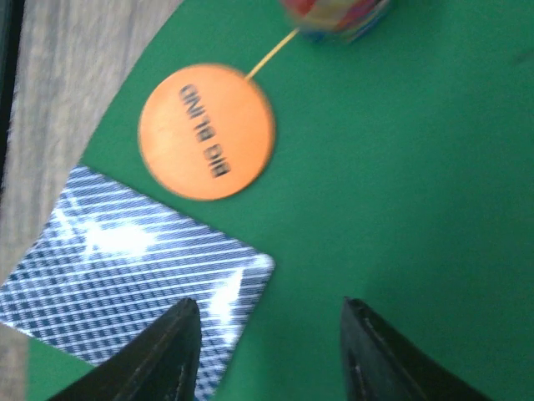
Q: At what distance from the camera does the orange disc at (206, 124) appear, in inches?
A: 4.6 inches
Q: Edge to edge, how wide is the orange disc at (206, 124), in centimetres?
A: 5.0 centimetres
